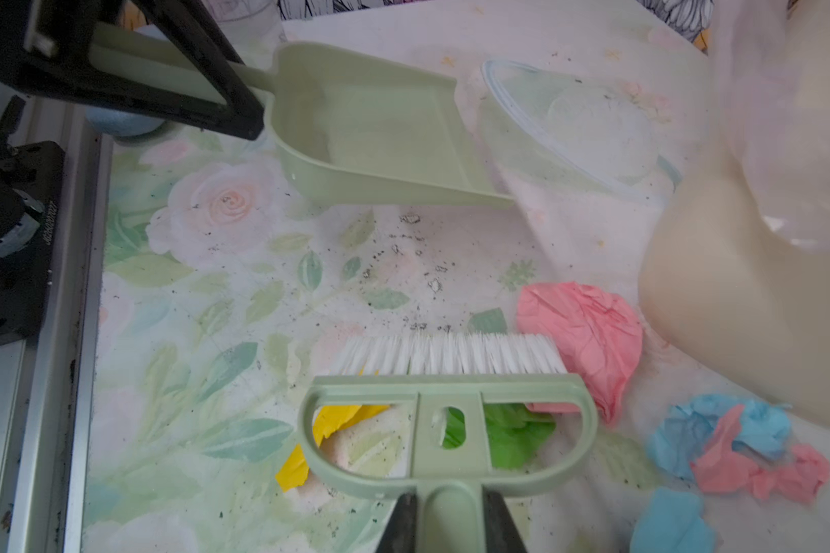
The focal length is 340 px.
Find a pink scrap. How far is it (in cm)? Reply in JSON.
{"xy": [725, 472], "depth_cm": 19.9}
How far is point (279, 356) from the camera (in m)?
0.24
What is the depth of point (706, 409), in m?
0.22
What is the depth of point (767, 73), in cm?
12.0
